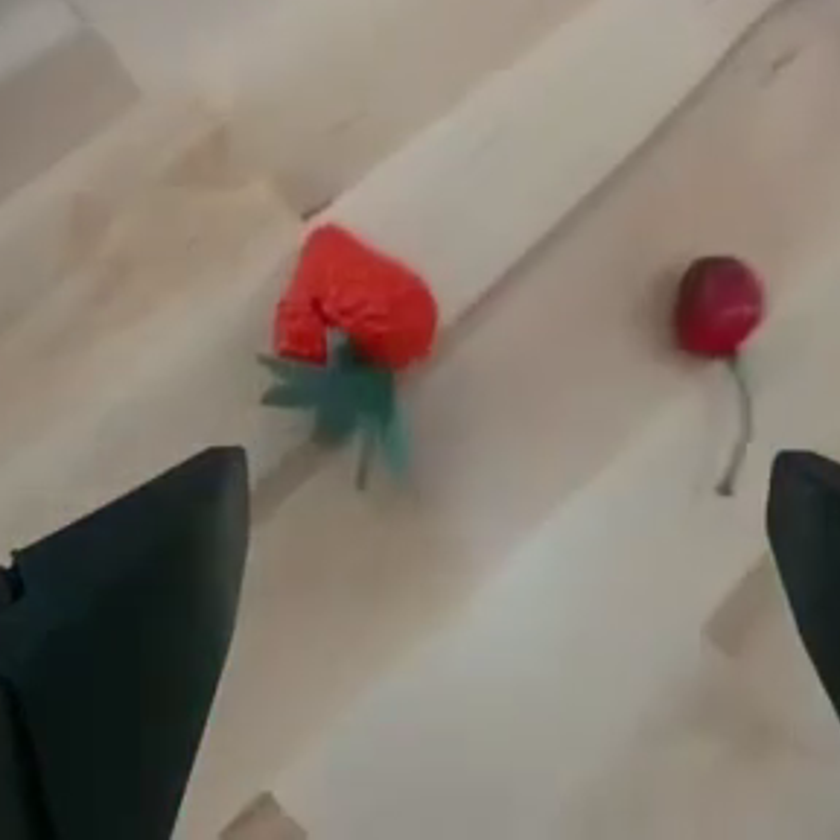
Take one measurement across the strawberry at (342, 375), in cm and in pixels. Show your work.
Actual span ≈ 4.5 cm
Edge pixels: (326, 444), (373, 251)
Apparent span = √((373 - 326)² + (444 - 251)²) = 199 px
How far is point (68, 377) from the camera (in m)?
0.198
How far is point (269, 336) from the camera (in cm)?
20.9
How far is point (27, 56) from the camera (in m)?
0.203
